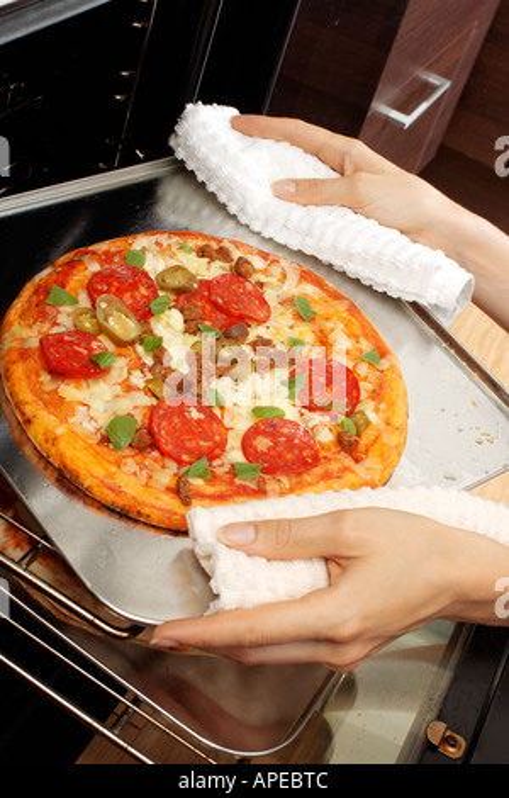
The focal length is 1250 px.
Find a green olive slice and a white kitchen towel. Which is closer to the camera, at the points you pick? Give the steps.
Green olive slice: pixel (117, 320), depth: about 86.2 cm
White kitchen towel: pixel (313, 226), depth: about 97.3 cm
Compare the depths: 86.2 < 97.3
Closer to the camera: green olive slice
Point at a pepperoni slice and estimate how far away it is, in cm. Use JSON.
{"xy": [187, 432], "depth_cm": 81.9}
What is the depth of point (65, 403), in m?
0.815
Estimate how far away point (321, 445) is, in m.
0.858
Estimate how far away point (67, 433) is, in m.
0.795
